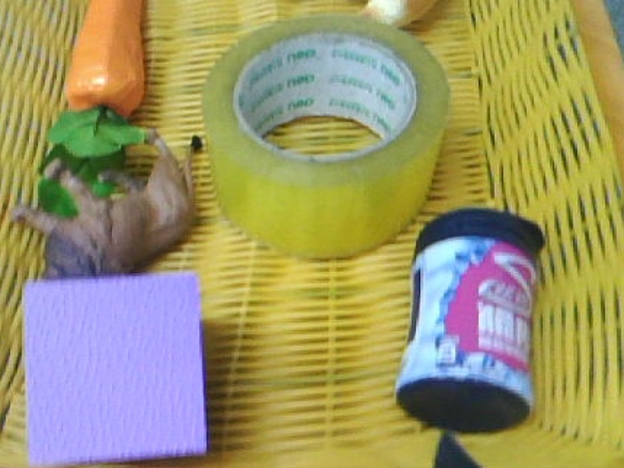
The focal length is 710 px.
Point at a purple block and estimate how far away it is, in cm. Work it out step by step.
Pixel: (114, 343)
Opposite edges: (109, 276), (118, 459)
Apparent size = sqrt((118 - 109)**2 + (459 - 276)**2) = 183 px
Actual size ~ 6.2 cm
Distance = focal length * actual size / apparent size = 710 * 6.2 / 183 = 24.1 cm
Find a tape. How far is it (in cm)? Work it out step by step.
Pixel: (329, 205)
Opposite edges: (207, 135), (441, 135)
Apparent size = 441 - 207 = 234 px
Actual size ~ 10.0 cm
Distance = focal length * actual size / apparent size = 710 * 10.0 / 234 = 30.3 cm
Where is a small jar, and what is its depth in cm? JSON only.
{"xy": [466, 374], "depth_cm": 24.9}
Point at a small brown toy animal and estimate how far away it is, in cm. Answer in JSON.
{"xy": [120, 234], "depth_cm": 31.8}
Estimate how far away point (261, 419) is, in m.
0.297
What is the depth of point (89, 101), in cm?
36.6
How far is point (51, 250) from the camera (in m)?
0.313
